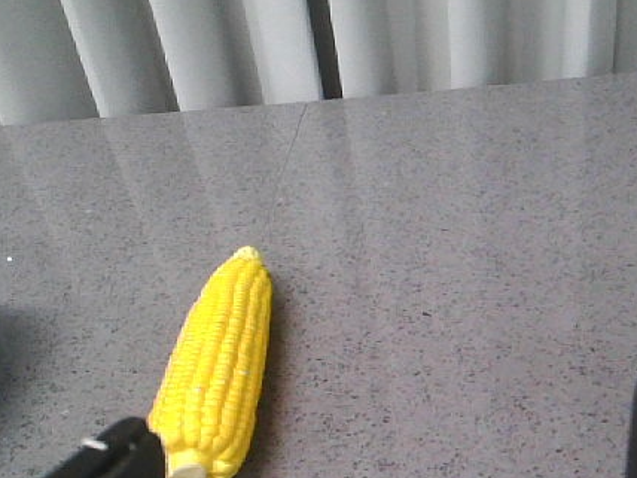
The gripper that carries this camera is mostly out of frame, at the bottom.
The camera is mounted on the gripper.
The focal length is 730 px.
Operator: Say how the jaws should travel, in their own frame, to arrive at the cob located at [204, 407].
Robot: left 8.8cm / down 10.8cm / forward 19.4cm
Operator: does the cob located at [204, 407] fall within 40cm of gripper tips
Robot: yes
